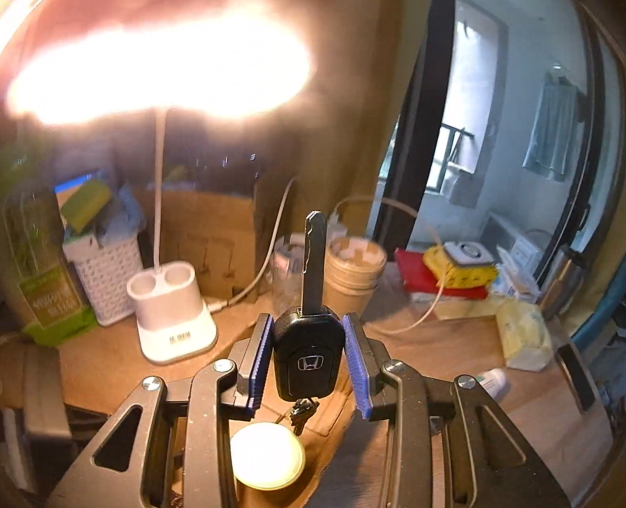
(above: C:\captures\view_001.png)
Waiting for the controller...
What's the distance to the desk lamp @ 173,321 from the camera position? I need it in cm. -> ~26.5 centimetres
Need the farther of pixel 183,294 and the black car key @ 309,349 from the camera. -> pixel 183,294
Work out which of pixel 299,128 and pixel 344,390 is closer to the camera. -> pixel 344,390
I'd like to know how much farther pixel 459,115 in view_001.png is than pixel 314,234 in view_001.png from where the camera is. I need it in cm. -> ~161.8 centimetres
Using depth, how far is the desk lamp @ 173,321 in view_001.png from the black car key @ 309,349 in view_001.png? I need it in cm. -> ~24.1 centimetres
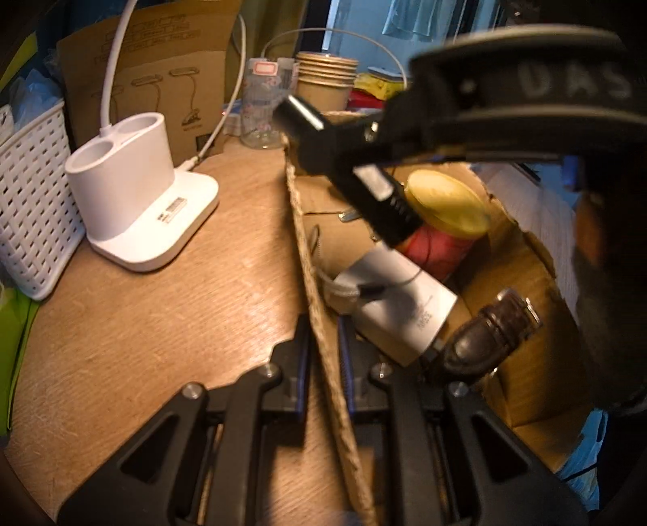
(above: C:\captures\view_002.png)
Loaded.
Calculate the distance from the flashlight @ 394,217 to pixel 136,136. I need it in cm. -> ~16.8 centimetres
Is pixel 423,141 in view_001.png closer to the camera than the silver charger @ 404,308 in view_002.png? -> no
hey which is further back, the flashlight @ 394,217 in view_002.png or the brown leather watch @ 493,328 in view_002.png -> the flashlight
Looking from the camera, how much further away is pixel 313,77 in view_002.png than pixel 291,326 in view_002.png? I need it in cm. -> ~8.2 centimetres
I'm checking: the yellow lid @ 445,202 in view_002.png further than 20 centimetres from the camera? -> no
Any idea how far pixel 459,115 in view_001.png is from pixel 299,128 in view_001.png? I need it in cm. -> ~223.5 centimetres
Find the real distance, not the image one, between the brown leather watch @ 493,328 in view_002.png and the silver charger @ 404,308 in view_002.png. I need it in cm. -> ~4.8 centimetres
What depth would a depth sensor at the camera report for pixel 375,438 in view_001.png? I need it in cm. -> ~19.8 centimetres
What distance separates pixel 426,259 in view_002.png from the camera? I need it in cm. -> ~13.1 centimetres
